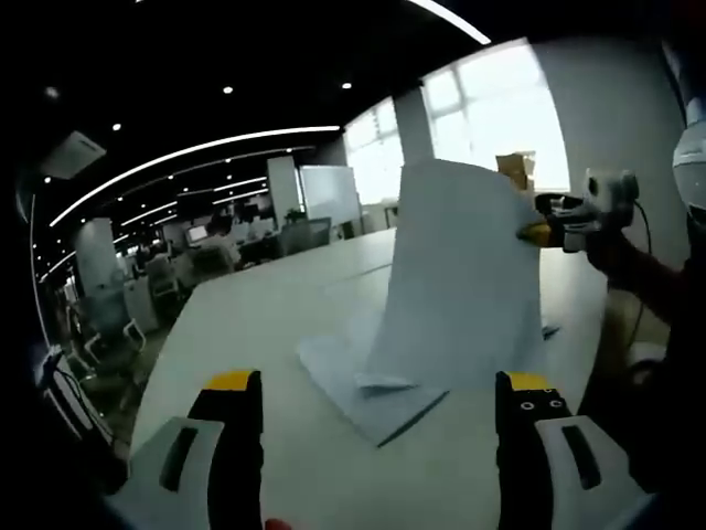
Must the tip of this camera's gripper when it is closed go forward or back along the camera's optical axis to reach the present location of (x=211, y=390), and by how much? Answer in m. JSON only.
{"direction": "back", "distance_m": 0.048}

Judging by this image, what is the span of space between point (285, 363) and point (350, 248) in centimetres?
77.7

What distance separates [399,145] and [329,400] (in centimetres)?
379.8

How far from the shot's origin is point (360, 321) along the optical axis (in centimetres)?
39.5

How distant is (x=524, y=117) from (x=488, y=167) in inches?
31.19

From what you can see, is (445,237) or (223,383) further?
(445,237)

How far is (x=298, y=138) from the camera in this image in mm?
4858

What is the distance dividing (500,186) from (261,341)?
17.68 inches

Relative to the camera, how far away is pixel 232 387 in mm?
83

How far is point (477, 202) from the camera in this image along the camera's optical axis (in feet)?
0.867

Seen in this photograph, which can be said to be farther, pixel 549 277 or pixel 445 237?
pixel 549 277

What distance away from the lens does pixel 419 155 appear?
3079 millimetres

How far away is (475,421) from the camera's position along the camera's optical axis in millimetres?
165

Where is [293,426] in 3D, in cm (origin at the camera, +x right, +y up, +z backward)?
(-8.4, -16.7, -18.9)

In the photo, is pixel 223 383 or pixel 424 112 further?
pixel 424 112

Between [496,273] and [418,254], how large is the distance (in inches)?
4.16

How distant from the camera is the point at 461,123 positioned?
2.367 meters

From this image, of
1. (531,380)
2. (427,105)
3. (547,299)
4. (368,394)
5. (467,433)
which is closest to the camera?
(531,380)

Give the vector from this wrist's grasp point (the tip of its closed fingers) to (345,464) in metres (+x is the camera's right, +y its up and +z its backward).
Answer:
(-0.022, -0.119, -0.020)

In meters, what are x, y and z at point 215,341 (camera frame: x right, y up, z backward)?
(-0.326, -0.155, -0.376)

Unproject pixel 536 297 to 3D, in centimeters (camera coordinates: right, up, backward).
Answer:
(20.9, -4.1, -24.7)

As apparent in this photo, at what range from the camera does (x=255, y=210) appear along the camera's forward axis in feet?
17.594

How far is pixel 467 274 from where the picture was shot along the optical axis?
0.277 m

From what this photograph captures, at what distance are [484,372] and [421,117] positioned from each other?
11.254ft

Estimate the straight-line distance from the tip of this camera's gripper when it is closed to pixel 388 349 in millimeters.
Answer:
147

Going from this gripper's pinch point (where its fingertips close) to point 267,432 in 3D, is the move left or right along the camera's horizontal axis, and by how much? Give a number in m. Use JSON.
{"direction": "left", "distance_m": 0.111}

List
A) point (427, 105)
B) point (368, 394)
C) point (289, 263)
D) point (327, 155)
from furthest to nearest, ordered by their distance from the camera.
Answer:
1. point (327, 155)
2. point (427, 105)
3. point (289, 263)
4. point (368, 394)
